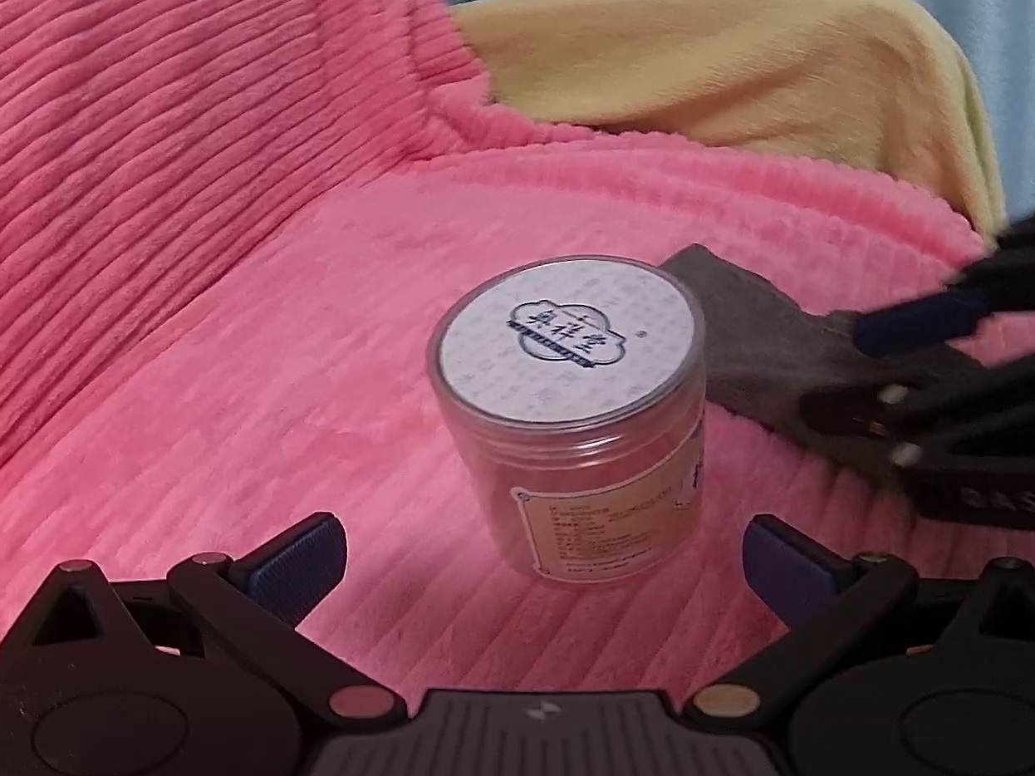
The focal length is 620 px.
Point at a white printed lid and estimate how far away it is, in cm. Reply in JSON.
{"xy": [576, 337], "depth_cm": 18.4}
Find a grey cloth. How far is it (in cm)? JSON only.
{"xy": [769, 352], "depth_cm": 24.9}
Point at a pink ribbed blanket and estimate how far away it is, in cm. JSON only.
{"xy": [197, 157], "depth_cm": 40.0}
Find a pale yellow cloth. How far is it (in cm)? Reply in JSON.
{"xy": [787, 67], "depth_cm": 43.2}
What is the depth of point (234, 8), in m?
0.395
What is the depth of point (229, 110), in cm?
41.7
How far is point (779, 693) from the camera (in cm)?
6.1
